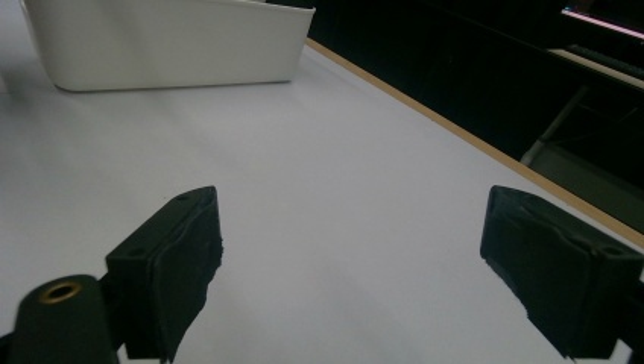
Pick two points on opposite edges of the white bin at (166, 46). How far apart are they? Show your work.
True size ≈ 26.1 cm
Opposite edges: (35, 45), (303, 45)
Size in pixels = 303 − 35 = 268 px
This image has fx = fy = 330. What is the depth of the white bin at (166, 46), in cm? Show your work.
Depth = focal length × true size / size in pixels = 330 × 26.1 / 268 = 32.1 cm
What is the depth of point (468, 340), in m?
0.202
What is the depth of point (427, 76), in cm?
154.8
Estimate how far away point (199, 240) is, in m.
0.082
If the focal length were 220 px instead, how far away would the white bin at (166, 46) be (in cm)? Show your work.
Depth = focal length × true size / size in pixels = 220 × 26.1 / 268 = 21.4 cm
